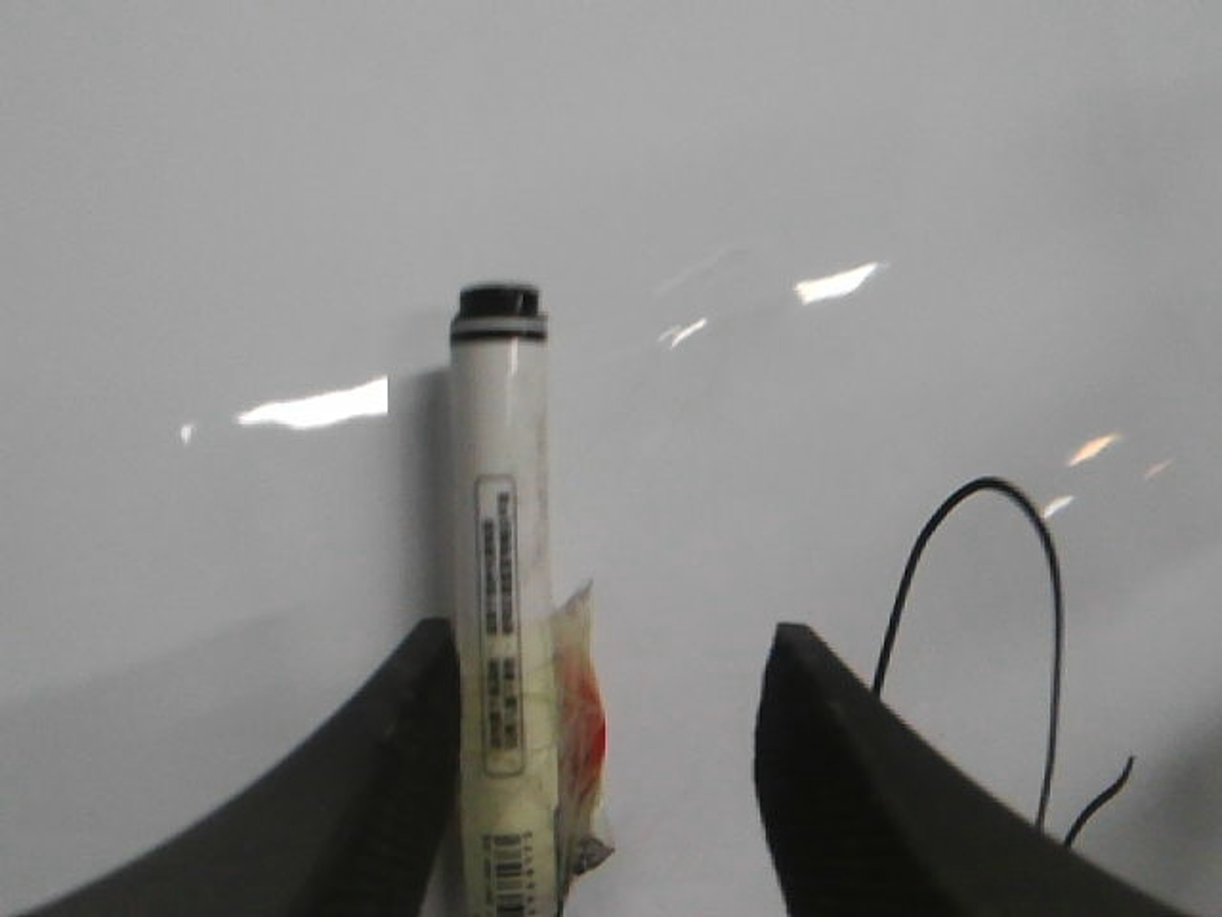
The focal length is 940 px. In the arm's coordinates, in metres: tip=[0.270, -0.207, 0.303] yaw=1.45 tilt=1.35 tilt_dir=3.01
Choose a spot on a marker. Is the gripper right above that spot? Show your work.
Marker: at (501, 537)
Spot straight below the gripper: (583, 890)
Error right in the image ≈ -0.016 m
Error up in the image ≈ 0.024 m
Image right, in the arm's axes = (cos(yaw), sin(yaw)) = (cos(1.45), sin(1.45)) = (0.121, 0.993)
Image up, in the arm's axes = (-sin(yaw), cos(yaw)) = (-0.993, 0.121)
Move = error right × image right + error up × image up = -0.016 × (0.121, 0.993) + 0.024 × (-0.993, 0.121) = (-0.026, -0.013) m
Goal = tip + move = (0.270, -0.207) + (-0.026, -0.013) = (0.244, -0.220) m
Distance to move = √((-0.026)² + (-0.013)²) = 0.029 m
Lined up (within 0.02 m)? 0.029 ≥ 0.02, so no
